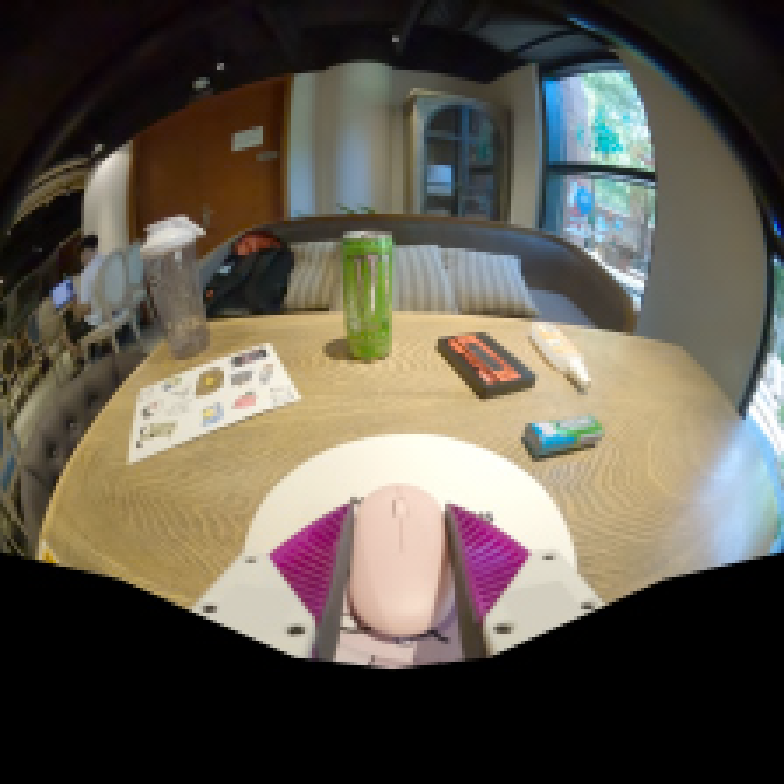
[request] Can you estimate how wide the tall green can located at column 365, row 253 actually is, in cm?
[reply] I'd estimate 5.1 centimeters.
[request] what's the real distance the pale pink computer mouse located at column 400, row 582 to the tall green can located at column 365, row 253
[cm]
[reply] Looks like 29.2 centimeters.
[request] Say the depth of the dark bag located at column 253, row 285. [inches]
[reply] About 40.5 inches from the camera.
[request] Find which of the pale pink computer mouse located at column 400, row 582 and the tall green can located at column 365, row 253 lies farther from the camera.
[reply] The tall green can is more distant.
